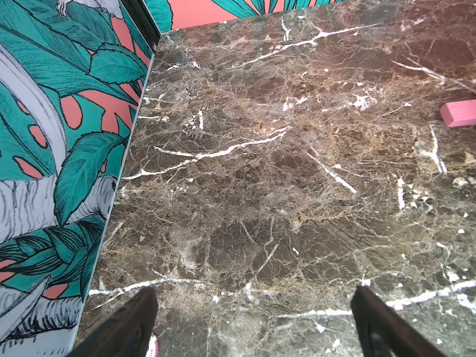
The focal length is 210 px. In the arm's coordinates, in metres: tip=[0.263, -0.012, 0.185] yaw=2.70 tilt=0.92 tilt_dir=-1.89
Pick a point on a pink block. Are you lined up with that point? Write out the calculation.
Pink block: pixel (475, 111)
Spot straight below the gripper: (275, 289)
Gap right in the image: about 0.275 m
Gap up in the image: about 0.198 m
Image right, in the arm's axes = (cos(yaw), sin(yaw)) = (cos(2.70), sin(2.70)) = (-0.904, 0.427)
Image up, in the arm's axes = (-sin(yaw), cos(yaw)) = (-0.427, -0.904)
Move = gap right * image right + gap up * image up = 0.275 * (-0.904, 0.427) + 0.198 * (-0.427, -0.904) = (-0.333, -0.062) m
Target = tip + move = (0.263, -0.012) + (-0.333, -0.062) = (-0.070, -0.074) m
Distance to move = sqrt((-0.333)^2 + (-0.062)^2) = 0.339 m
Lined up (within 0.02 m)? 0.339 >= 0.02, so no
